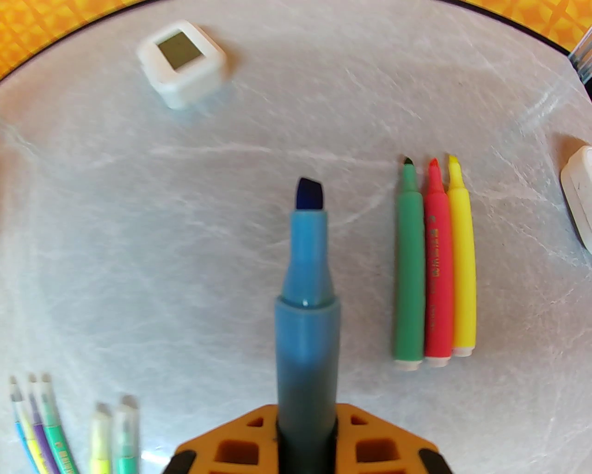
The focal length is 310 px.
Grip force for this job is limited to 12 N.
### From this vantage point, how far off is pixel column 228, row 221 in millimetres?
178

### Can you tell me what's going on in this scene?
An orange gripper at the bottom of the view is holding a blue marker upright over a pale, marbled tabletop. Other colourful markers and pens lie on the table, and a small white device with a dark square face sits near the top left. A patterned yellow-orange surface shows beyond the table's curved edge.

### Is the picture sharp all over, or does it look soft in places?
It looks somewhat soft and smeared, especially around the slim pens at the lower left.

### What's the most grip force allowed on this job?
12 N

### Camera distance of the blue pen at column 307, row 287 in millimetres?
65

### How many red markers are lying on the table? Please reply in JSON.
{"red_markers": 1}

### what depth is pixel column 198, row 119 at
I need it in millimetres.
193

